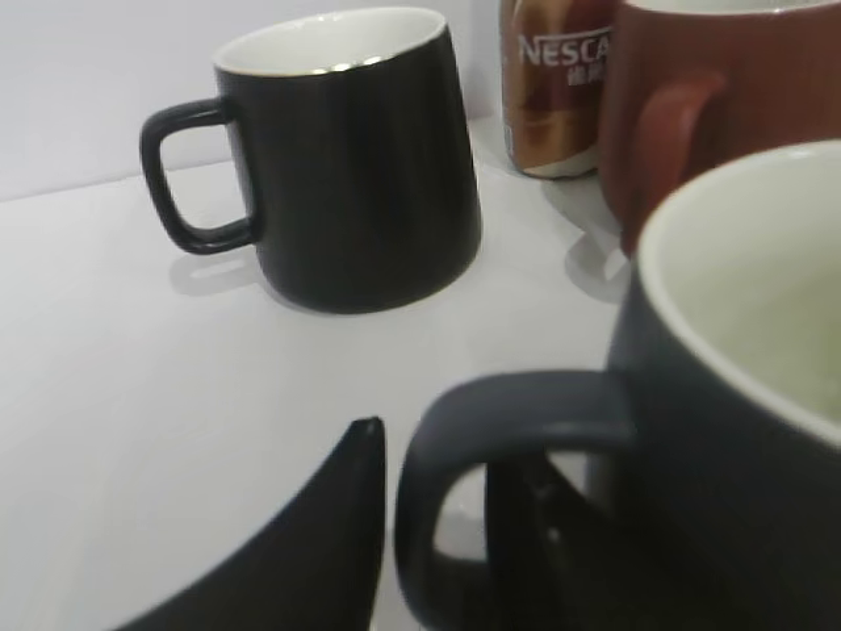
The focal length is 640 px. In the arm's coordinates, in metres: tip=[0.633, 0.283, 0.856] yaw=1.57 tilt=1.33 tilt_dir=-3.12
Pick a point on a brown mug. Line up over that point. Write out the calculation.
Brown mug: pixel (716, 82)
Spot straight below the gripper: (450, 589)
Gap right in the picture ≈ 0.087 m
Gap up in the picture ≈ 0.114 m
Picture right, in the arm's axes = (cos(yaw), sin(yaw)) = (cos(1.57), sin(1.57)) = (0.001, 1.000)
Picture up, in the arm's axes = (-sin(yaw), cos(yaw)) = (-1.000, 0.001)
Move = gap right × picture right + gap up × picture up = 0.087 × (0.001, 1.000) + 0.114 × (-1.000, 0.001) = (-0.114, 0.087) m
New position = tip + move = (0.633, 0.283) + (-0.114, 0.087) = (0.519, 0.370) m
Length of the move = √((-0.114)² + 0.087²) = 0.143 m
Already lined up (within 0.02 m)? 0.143 ≥ 0.02, so no
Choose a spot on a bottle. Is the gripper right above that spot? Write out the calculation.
Bottle: pixel (556, 40)
Spot straight below the gripper: (450, 589)
Gap right in the picture ≈ 0.055 m
Gap up in the picture ≈ 0.201 m
Picture right, in the arm's axes = (cos(yaw), sin(yaw)) = (cos(1.57), sin(1.57)) = (0.001, 1.000)
Picture up, in the arm's axes = (-sin(yaw), cos(yaw)) = (-1.000, 0.001)
Move = gap right × picture right + gap up × picture up = 0.055 × (0.001, 1.000) + 0.201 × (-1.000, 0.001) = (-0.201, 0.055) m
New position = tip + move = (0.633, 0.283) + (-0.201, 0.055) = (0.432, 0.338) m
Length of the move = √((-0.201)² + 0.055²) = 0.208 m
Lined up (within 0.02 m)? 0.208 ≥ 0.02, so no
